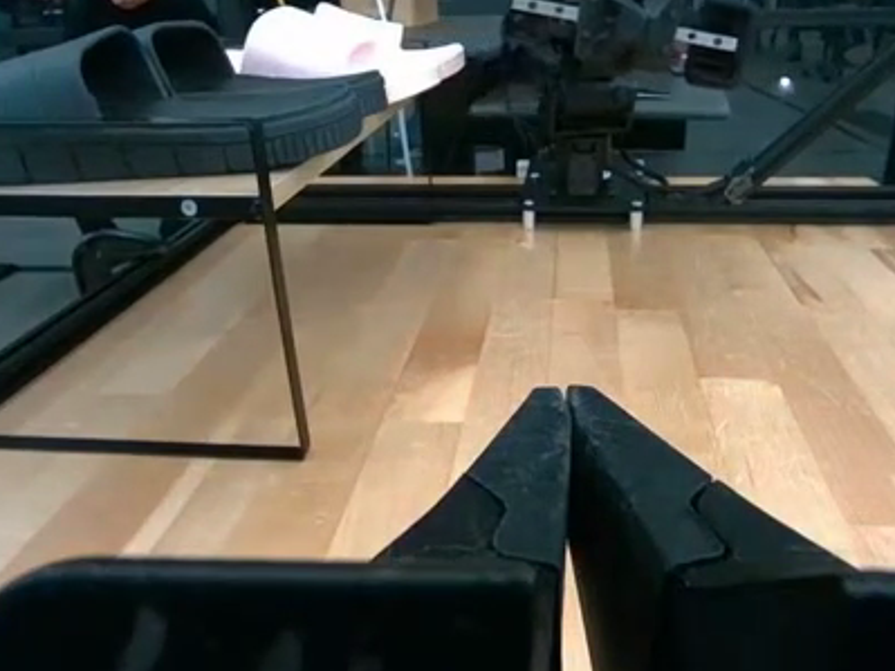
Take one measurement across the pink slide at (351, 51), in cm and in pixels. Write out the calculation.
Real size ≈ 15.7 cm
Opposite edges: (249, 31), (454, 72)
Size in pixels = √((454 - 249)² + (72 - 31)²) = 209 px
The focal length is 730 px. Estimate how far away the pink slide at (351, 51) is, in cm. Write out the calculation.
Distance = focal length · real size / size in pixels = 730 · 15.7 / 209 = 54.8 cm
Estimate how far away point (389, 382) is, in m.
0.459
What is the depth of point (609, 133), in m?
0.714
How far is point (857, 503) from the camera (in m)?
0.344
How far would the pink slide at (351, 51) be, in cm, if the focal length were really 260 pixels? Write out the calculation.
Distance = focal length · real size / size in pixels = 260 · 15.7 / 209 = 19.5 cm
